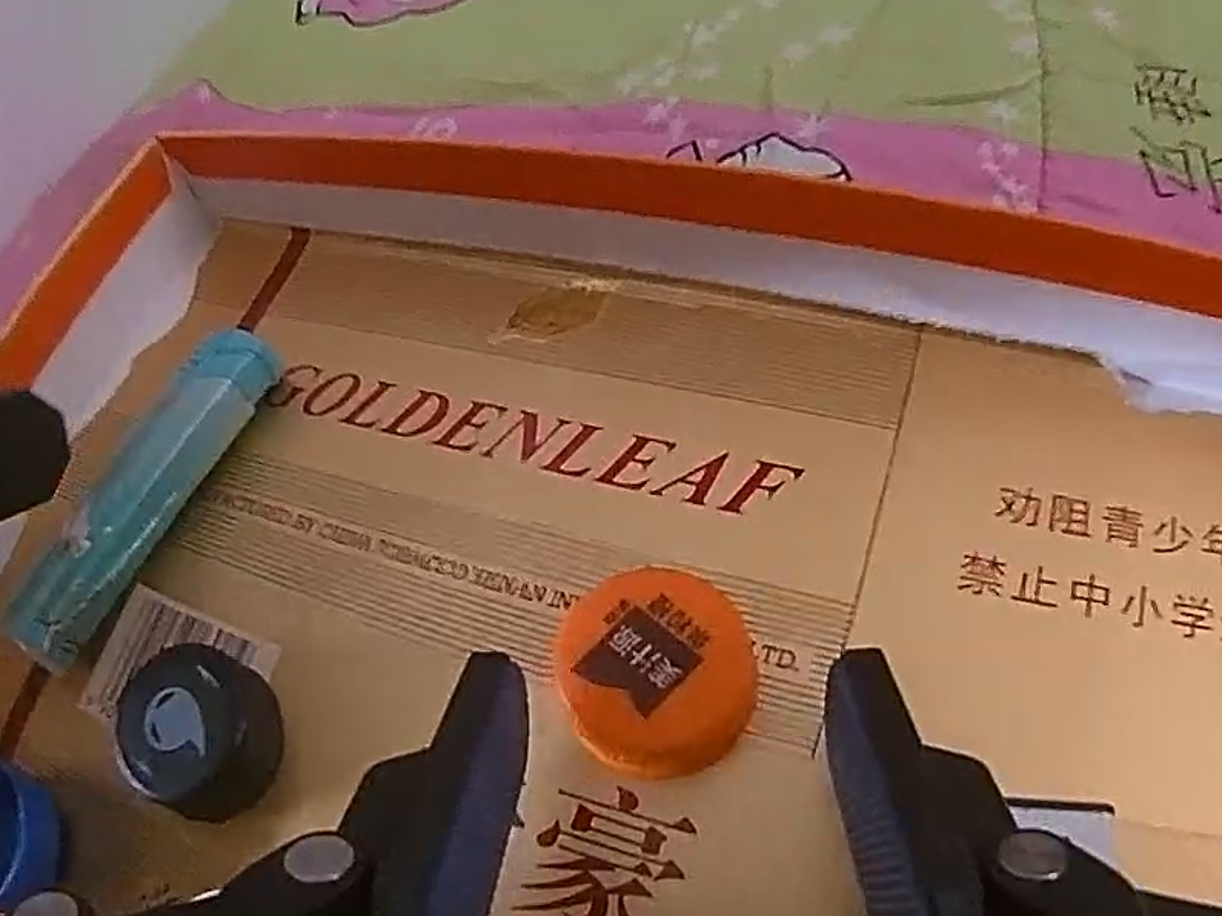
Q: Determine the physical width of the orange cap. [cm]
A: 2.8 cm
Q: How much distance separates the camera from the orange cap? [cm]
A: 13.4 cm
